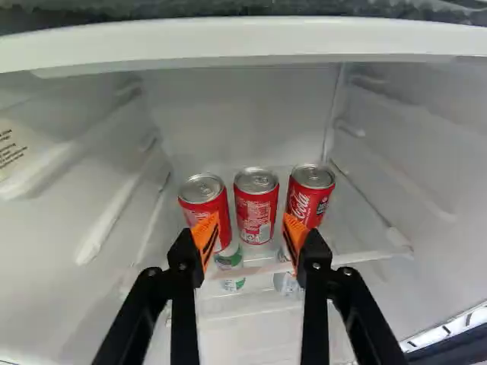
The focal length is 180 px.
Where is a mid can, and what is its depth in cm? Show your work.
Pixel: (256, 207)
Edges: (235, 206), (277, 206)
Apparent size = 277 − 235 = 42 px
Physical size ≈ 5.3 cm
Distance = focal length × physical size / apparent size = 180 × 5.3 / 42 = 22.7 cm
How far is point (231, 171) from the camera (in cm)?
45.1
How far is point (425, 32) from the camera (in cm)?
9.9
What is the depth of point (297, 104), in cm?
37.6
